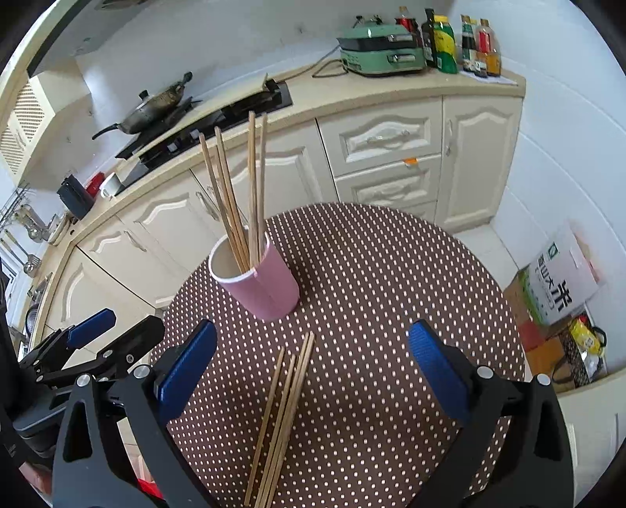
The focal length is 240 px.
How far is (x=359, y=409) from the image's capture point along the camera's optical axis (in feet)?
0.738

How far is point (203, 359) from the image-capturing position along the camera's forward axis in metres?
0.092

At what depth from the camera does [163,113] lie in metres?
0.650

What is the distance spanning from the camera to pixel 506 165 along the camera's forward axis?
744 mm

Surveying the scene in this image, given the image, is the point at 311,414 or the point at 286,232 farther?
the point at 286,232

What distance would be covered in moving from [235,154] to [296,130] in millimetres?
187

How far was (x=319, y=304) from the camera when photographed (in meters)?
0.320

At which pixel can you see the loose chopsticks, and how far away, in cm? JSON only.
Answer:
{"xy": [289, 415], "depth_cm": 23.3}

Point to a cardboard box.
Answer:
[560, 289]

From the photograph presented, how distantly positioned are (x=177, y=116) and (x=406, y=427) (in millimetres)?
1034

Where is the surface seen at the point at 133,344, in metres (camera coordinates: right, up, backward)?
(-0.100, -0.050, -0.101)

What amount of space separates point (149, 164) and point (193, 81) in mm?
490

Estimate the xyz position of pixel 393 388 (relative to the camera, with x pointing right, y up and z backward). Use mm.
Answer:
(90, -150, -229)

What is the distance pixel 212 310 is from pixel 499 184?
3.923ft

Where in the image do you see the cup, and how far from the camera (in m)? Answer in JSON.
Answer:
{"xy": [263, 285], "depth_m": 0.261}

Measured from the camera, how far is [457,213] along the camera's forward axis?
3.143ft

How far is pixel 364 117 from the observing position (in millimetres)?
589

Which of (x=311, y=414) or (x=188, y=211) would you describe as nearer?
(x=311, y=414)

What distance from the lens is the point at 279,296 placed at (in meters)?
0.293

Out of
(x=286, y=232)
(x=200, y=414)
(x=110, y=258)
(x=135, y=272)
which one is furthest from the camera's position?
(x=135, y=272)
